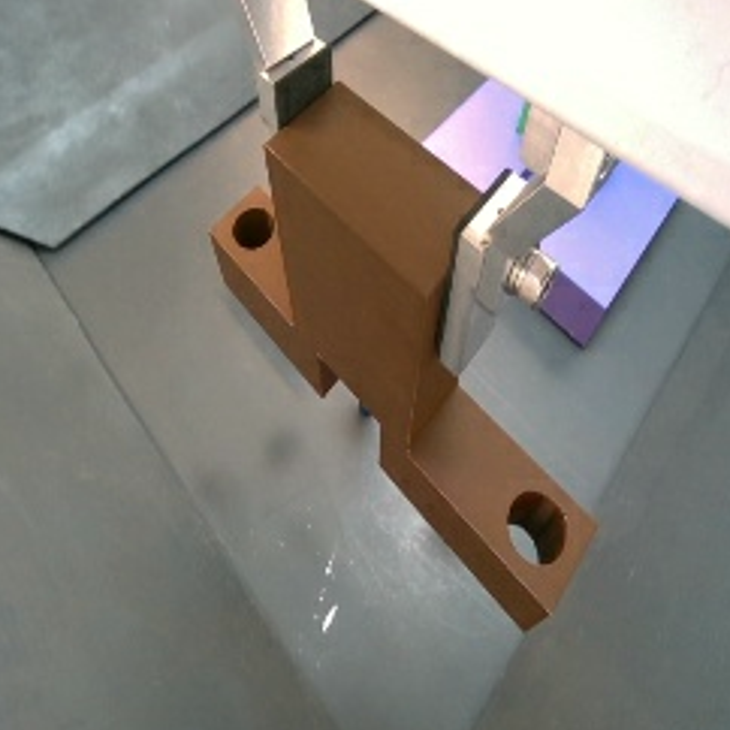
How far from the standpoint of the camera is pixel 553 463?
433 millimetres

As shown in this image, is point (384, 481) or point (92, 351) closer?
point (384, 481)

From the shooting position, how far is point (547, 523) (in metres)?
0.180

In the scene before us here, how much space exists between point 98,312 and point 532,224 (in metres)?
0.496

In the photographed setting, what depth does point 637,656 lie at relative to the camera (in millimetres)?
311

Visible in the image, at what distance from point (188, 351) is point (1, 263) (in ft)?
0.640

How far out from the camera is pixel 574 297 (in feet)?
1.488

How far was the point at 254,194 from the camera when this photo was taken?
0.742 feet

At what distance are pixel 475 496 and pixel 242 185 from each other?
474mm

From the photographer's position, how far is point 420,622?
37.7cm

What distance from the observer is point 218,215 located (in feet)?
1.770

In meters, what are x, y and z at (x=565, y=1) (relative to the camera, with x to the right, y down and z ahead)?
(0.027, -0.037, 0.063)

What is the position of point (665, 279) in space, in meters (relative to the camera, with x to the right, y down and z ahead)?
(0.329, -0.071, 0.520)

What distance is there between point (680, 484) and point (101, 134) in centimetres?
63.1

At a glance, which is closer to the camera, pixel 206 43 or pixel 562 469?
pixel 562 469

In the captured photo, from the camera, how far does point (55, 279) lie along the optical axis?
1.637ft

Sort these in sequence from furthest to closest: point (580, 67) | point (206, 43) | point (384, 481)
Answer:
point (206, 43), point (384, 481), point (580, 67)

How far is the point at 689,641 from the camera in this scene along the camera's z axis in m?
0.300

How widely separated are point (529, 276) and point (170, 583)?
1.055ft

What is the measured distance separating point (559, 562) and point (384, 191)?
0.109 metres

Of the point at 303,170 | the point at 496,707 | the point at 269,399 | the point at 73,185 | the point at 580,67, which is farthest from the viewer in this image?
the point at 73,185

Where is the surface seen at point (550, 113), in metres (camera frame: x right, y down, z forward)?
(0.028, -0.029, 0.072)

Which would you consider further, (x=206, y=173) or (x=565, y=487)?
(x=206, y=173)
